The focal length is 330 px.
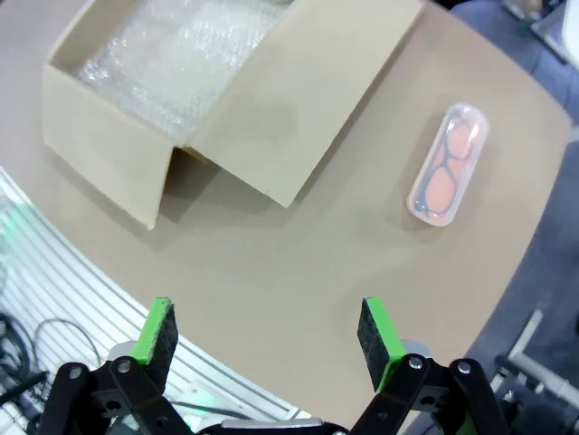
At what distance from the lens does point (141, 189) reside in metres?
0.331

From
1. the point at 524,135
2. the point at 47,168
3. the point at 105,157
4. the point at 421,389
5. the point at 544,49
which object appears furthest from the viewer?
the point at 544,49

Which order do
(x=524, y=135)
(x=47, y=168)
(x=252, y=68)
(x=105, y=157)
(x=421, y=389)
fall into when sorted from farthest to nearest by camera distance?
(x=47, y=168) > (x=524, y=135) > (x=105, y=157) > (x=252, y=68) > (x=421, y=389)

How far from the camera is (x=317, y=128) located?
13.50 inches

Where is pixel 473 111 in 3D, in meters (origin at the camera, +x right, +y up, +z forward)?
(0.247, 0.150, 0.376)

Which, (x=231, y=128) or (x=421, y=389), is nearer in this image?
(x=421, y=389)

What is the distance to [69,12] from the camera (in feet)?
1.348

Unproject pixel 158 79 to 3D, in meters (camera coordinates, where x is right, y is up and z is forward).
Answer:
(-0.176, 0.193, 0.386)

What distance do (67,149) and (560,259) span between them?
1.796 m

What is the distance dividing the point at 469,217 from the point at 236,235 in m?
0.293

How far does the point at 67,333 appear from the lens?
55.1 cm

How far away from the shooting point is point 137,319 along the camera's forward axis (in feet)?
1.763

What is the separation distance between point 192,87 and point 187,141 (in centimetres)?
13.3

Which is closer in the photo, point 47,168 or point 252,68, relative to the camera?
point 252,68

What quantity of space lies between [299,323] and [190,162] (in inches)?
9.46

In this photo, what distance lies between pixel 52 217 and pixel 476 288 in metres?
0.611

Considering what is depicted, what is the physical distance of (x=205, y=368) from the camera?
20.93 inches

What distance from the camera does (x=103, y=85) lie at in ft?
1.233

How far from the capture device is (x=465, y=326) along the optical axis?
1.227 ft

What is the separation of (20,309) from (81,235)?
1.335 feet

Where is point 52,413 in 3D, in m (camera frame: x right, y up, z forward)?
(-0.067, -0.053, 0.063)

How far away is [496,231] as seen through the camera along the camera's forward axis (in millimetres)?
373
